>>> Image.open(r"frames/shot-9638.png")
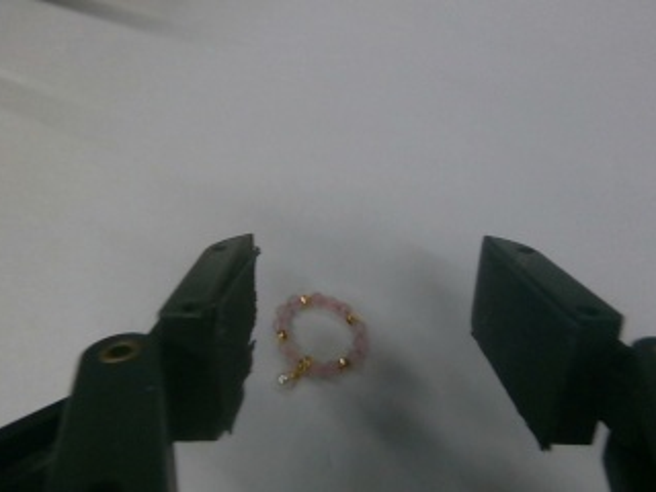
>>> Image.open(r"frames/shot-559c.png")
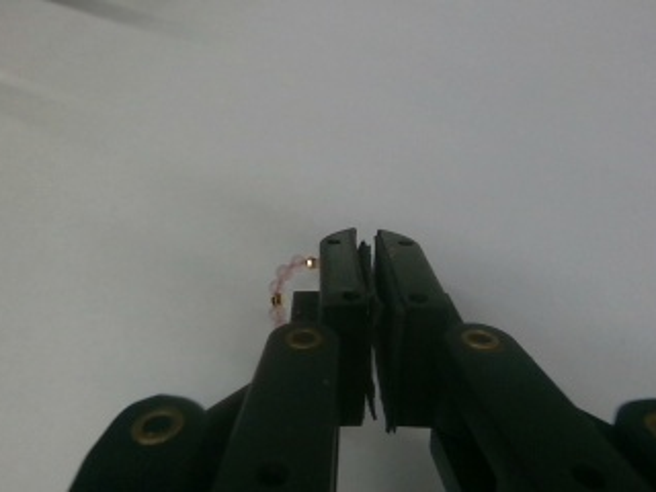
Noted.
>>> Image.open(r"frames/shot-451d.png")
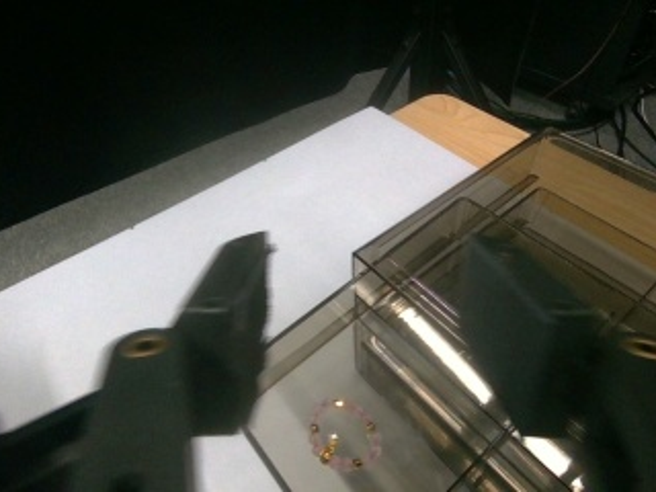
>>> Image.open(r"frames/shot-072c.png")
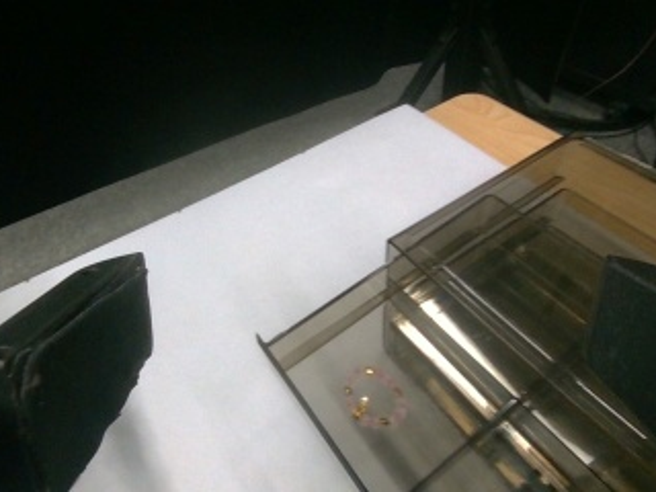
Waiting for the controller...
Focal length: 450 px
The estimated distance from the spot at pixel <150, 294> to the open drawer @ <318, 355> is 169 mm.
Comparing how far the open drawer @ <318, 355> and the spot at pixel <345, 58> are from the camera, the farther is the spot at pixel <345, 58>.
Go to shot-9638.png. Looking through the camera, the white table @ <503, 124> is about 174 mm away.
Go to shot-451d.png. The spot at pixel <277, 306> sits 289 mm from the camera.
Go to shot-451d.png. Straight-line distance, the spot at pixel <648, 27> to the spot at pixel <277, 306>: 1642 mm.
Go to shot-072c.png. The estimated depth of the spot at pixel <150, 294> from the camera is 322 mm.
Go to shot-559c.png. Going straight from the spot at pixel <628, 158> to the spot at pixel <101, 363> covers 195 mm.
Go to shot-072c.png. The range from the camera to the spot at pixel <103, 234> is 1266 mm.
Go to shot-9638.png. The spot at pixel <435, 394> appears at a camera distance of 123 mm.
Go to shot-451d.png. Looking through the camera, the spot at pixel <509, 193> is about 238 mm away.
